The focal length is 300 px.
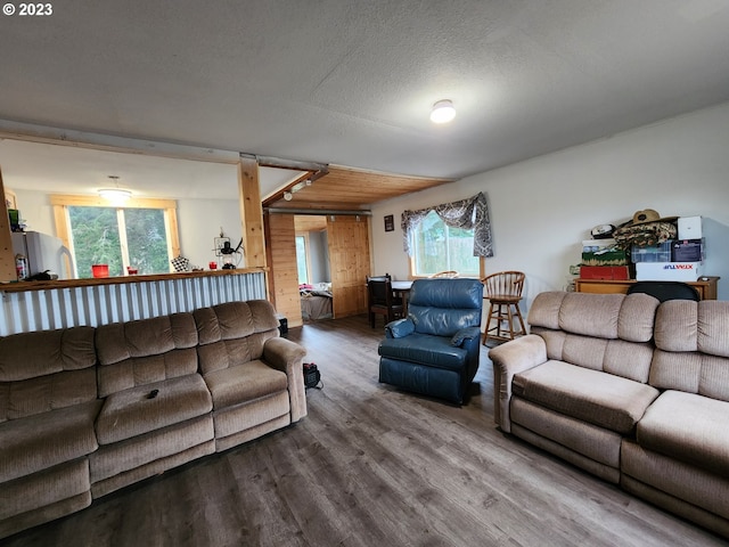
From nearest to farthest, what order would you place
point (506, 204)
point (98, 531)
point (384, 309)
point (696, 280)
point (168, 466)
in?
point (98, 531) → point (168, 466) → point (696, 280) → point (506, 204) → point (384, 309)

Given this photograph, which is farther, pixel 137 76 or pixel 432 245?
pixel 432 245

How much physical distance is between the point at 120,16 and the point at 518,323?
4.79m

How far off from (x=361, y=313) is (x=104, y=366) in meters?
4.91

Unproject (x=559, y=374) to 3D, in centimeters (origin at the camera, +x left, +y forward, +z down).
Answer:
(-133, 202, 69)

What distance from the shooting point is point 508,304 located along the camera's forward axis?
3879 mm

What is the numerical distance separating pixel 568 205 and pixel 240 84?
375 centimetres

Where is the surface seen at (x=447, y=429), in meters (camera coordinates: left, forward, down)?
(-0.63, 2.26, 1.19)

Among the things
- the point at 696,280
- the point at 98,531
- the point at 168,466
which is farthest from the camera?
the point at 696,280

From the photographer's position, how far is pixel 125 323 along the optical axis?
7.85 ft

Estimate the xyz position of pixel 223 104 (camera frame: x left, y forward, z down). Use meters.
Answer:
(1.02, 2.14, -1.22)

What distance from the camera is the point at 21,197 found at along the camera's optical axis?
4.02 m

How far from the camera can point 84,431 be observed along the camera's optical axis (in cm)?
166

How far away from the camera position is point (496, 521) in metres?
1.47

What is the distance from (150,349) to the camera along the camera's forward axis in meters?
2.31

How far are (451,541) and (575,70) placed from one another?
283cm

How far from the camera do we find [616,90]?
2.25 m

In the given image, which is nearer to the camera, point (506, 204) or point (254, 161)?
point (254, 161)

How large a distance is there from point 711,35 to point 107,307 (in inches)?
178

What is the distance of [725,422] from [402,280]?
15.9 ft

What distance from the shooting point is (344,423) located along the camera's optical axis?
7.95 ft

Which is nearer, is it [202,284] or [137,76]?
[137,76]

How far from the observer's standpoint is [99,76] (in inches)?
68.4
